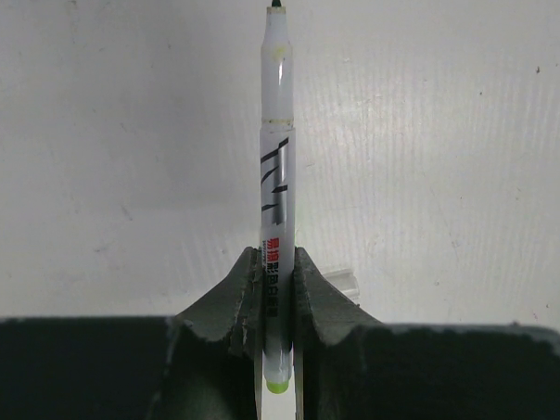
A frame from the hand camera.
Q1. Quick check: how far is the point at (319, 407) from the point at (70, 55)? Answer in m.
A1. About 0.177 m.

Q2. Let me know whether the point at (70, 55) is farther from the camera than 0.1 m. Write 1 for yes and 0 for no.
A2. 1

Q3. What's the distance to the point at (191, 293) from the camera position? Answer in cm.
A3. About 20.7 cm.

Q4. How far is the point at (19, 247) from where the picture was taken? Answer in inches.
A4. About 7.5 in.

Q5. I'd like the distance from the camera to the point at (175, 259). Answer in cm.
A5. About 20.0 cm.

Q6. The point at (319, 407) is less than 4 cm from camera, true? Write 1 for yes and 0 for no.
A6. 0

